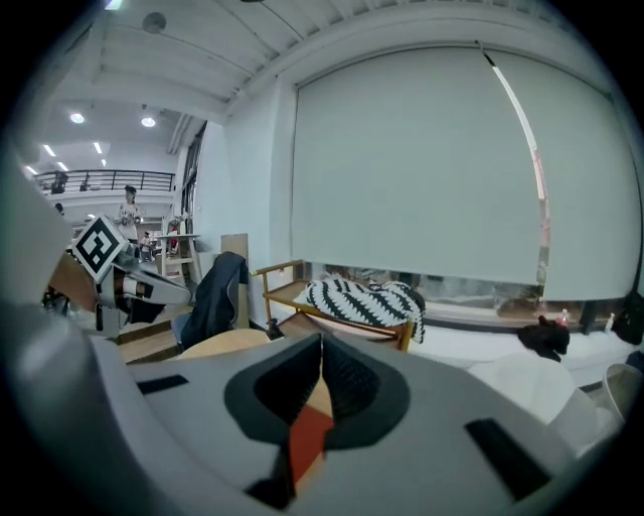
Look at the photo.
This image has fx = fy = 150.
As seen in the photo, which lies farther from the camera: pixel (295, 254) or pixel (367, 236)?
Pixel (295, 254) is farther.
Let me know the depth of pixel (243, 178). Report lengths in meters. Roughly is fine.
Roughly 1.2 meters from the viewpoint.
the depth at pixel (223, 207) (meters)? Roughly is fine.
Its depth is about 1.5 meters.
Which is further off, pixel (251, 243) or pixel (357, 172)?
Pixel (251, 243), by depth.
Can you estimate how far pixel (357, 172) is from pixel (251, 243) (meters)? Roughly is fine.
It's about 1.0 meters.
